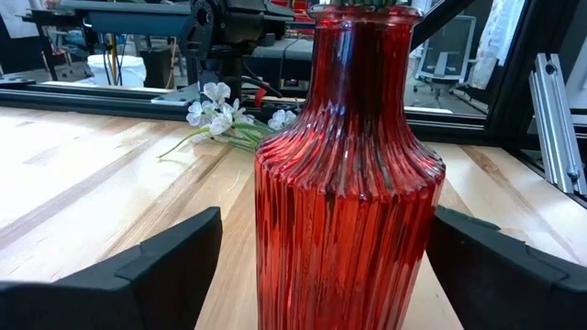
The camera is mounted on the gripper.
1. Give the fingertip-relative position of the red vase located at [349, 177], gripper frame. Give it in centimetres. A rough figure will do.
It's 0cm right, 3cm up and 3cm back.
